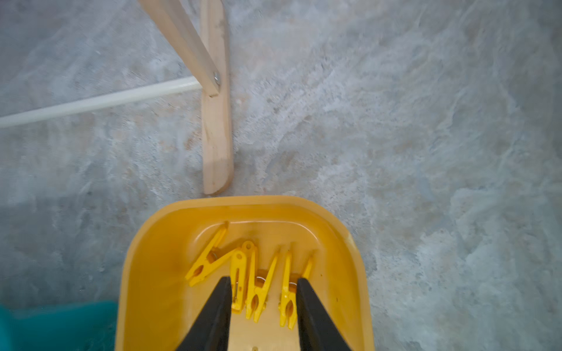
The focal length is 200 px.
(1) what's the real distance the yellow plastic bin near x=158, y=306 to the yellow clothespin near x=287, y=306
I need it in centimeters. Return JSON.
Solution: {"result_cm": 10.8}
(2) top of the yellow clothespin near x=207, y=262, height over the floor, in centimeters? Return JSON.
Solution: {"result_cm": 1.7}
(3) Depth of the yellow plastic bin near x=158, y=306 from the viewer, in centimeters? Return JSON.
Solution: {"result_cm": 16.3}
